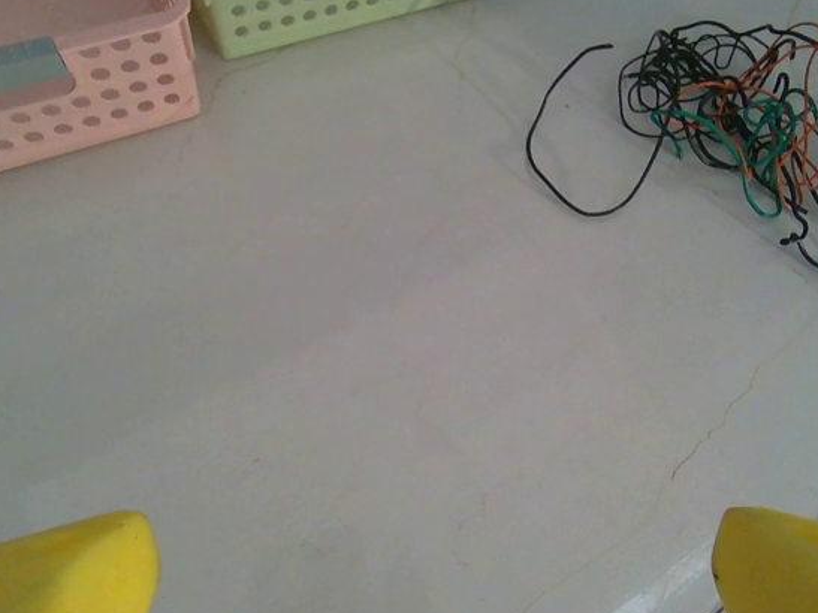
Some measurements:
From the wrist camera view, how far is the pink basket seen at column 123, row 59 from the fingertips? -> approx. 29.5 cm
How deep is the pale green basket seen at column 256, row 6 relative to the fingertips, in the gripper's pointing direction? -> approx. 31.5 cm
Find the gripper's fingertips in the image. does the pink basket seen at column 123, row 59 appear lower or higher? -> higher
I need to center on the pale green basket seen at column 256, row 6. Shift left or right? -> left
